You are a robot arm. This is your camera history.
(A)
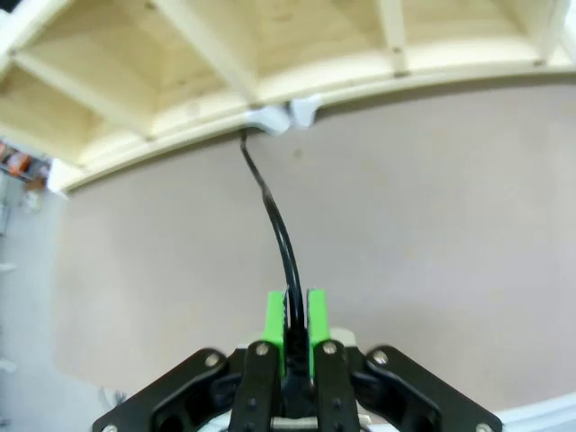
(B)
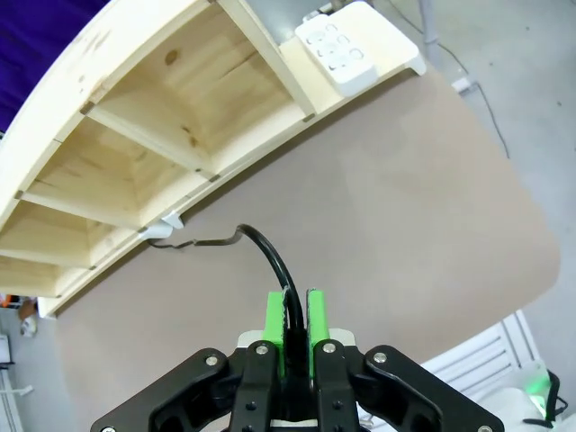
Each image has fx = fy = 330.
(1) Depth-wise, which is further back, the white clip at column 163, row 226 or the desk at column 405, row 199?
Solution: Between the white clip at column 163, row 226 and the desk at column 405, row 199, the more distant from the lens is the white clip.
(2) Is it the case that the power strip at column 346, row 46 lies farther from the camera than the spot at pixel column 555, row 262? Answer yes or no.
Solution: Yes
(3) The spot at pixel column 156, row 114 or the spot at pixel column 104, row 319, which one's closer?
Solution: In this photo, of the spot at pixel column 104, row 319 and the spot at pixel column 156, row 114, the one closer to the camera is the spot at pixel column 156, row 114.
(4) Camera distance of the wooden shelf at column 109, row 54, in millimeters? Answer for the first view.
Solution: From where the picture was taken, the wooden shelf at column 109, row 54 is about 377 millimetres away.
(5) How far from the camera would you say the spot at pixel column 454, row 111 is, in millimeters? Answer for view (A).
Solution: The camera sees the spot at pixel column 454, row 111 at a depth of 375 millimetres.
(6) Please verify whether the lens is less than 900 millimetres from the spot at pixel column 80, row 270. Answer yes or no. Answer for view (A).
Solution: Yes
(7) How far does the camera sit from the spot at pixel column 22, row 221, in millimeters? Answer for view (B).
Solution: From the lens, the spot at pixel column 22, row 221 is about 499 millimetres away.
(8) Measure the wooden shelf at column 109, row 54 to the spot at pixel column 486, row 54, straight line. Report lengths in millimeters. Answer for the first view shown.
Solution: The actual distance between the wooden shelf at column 109, row 54 and the spot at pixel column 486, row 54 is close to 504 millimetres.
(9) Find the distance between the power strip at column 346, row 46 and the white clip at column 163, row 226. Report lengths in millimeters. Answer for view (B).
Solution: A straight line from the power strip at column 346, row 46 to the white clip at column 163, row 226 would be 471 millimetres long.
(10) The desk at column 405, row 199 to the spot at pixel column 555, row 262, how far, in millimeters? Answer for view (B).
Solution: Taking depth into account, the desk at column 405, row 199 and the spot at pixel column 555, row 262 are 259 millimetres apart.
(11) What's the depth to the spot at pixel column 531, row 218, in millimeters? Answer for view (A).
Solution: The z-distance from the camera to the spot at pixel column 531, row 218 is 314 millimetres.
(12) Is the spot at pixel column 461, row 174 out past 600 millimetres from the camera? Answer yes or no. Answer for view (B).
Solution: No
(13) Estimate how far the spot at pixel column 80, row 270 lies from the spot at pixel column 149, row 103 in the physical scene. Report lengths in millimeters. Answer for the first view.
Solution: The actual distance between the spot at pixel column 149, row 103 and the spot at pixel column 80, row 270 is close to 363 millimetres.
